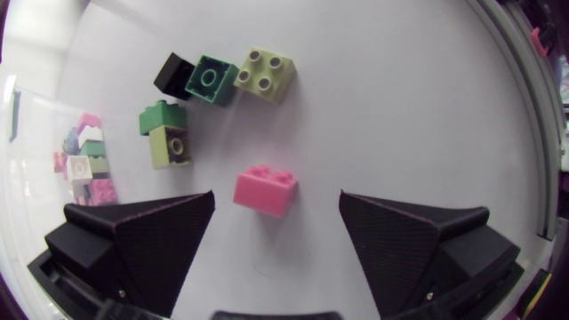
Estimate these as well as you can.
Operator: The pale green brick seen at <266, 73> width (mm)? Leave out the unit.
Robot: 35
